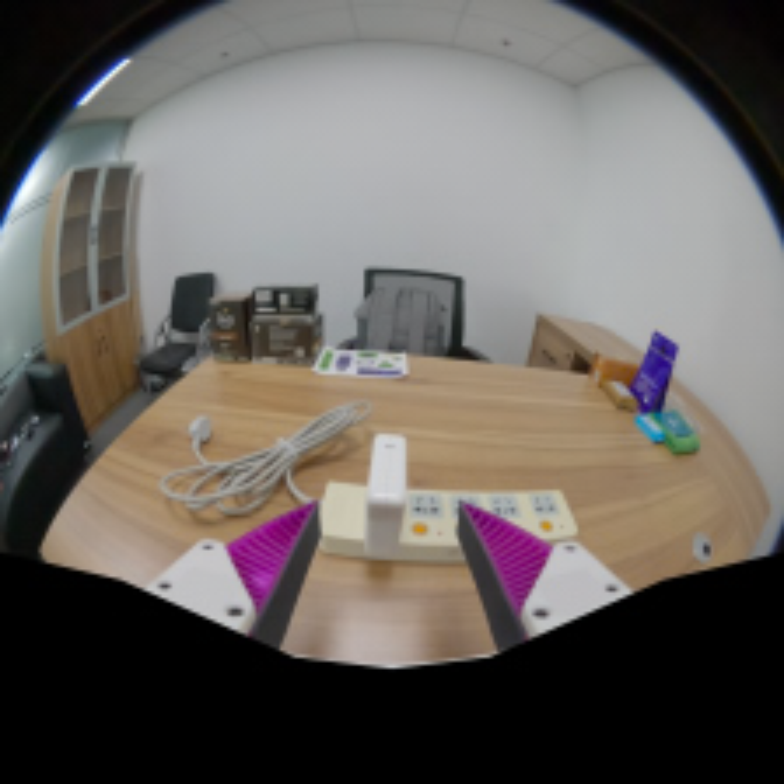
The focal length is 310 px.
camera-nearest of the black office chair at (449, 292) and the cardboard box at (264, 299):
the cardboard box
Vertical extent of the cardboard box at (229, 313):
14.4 centimeters
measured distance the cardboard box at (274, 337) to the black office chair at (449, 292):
82.3 centimeters
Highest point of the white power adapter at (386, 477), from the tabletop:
11.4 centimeters
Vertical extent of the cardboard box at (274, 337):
9.2 centimeters
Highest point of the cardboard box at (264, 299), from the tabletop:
15.4 centimeters
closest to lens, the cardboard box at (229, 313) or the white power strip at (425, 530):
the white power strip
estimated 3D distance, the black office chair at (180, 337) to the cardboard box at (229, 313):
174.4 centimeters
